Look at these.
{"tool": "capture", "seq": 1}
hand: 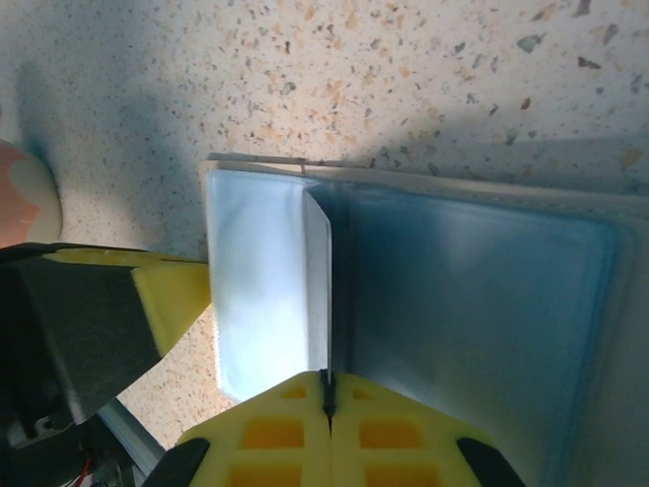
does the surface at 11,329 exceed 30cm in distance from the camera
no
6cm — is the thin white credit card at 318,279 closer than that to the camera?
no
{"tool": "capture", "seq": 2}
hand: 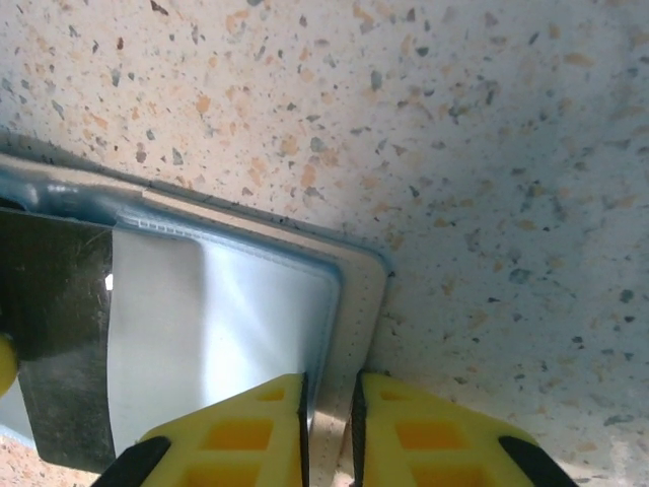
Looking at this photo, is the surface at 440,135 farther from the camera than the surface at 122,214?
no
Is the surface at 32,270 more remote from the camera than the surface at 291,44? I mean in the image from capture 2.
yes
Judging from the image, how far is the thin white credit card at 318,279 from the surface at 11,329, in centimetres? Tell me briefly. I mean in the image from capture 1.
About 10.5cm apart.
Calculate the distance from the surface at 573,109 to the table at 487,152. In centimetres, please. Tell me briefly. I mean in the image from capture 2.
About 1.4cm apart.
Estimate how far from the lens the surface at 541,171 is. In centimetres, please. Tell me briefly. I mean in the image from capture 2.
The surface at 541,171 sits about 6.7cm away.
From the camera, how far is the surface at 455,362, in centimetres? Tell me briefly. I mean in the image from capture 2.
Somewhere near 8.5cm.
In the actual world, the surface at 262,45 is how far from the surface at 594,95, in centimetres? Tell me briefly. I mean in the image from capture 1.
About 9.9cm apart.
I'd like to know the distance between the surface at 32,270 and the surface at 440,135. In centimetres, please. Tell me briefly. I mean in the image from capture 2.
roughly 9.9cm
